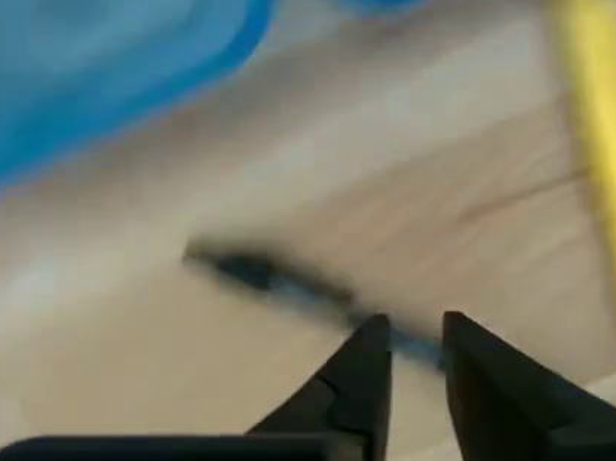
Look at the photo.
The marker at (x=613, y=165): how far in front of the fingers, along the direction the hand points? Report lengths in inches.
1.9 in along the approach axis.

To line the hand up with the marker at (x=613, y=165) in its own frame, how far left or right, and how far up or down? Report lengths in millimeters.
Go 65 mm right and 28 mm up.

